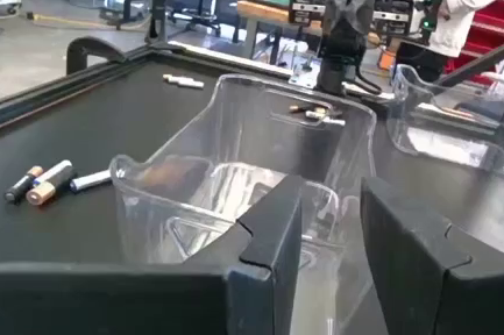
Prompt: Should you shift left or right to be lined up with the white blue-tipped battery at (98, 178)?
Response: left

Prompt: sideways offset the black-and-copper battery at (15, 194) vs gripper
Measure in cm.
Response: left: 22.4

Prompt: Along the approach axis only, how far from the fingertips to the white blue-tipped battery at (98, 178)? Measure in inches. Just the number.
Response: 7.4

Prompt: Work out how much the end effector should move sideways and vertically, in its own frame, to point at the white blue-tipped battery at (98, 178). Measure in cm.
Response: left: 18.0 and down: 9.3

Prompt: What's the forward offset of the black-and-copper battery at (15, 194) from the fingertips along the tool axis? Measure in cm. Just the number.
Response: 15.1

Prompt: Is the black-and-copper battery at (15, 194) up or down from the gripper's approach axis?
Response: down

